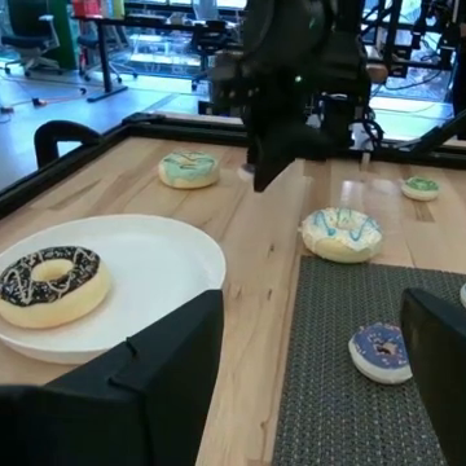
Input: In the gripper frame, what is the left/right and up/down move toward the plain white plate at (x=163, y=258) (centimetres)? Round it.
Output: Left by 12 centimetres, then down by 9 centimetres.
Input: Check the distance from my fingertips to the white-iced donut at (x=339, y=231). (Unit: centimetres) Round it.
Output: 31 centimetres.
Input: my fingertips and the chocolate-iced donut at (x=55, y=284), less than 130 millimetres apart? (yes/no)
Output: No.
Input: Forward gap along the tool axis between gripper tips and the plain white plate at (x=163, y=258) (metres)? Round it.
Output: 0.26 metres.
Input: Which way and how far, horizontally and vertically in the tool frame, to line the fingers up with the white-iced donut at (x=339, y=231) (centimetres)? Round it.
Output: Right by 5 centimetres, then down by 8 centimetres.
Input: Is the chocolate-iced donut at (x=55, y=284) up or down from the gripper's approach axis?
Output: Down.
